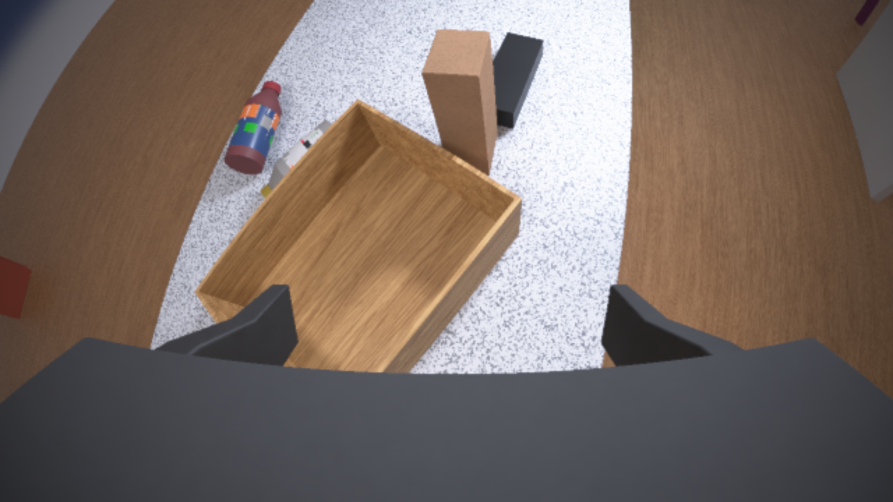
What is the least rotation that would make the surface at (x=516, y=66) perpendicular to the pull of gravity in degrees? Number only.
0
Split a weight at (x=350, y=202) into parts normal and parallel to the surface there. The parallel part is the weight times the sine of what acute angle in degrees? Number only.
0
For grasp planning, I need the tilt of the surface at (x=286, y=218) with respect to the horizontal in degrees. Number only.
90
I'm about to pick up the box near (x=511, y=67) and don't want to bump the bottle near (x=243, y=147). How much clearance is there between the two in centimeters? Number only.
28
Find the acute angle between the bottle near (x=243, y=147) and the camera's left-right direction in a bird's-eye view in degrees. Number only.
84
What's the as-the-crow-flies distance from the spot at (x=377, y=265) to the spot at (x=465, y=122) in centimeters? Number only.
18
